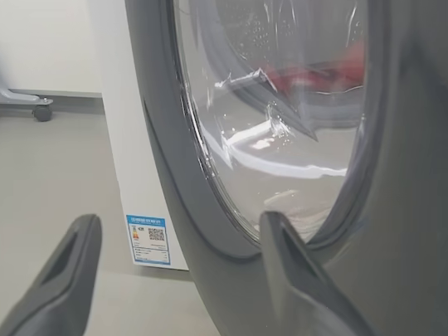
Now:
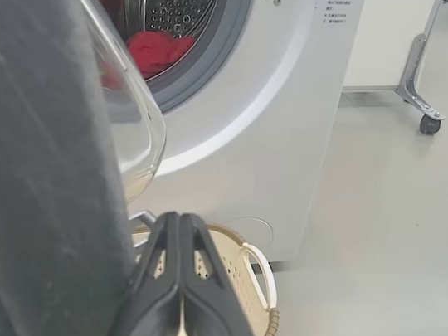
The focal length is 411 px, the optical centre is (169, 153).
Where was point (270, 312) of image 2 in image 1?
out of view
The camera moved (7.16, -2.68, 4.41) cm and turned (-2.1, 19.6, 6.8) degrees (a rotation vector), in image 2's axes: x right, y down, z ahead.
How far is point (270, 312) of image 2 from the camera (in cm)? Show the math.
Match in image 1: out of view, so can't triangulate
Depth ≈ 44.4 cm
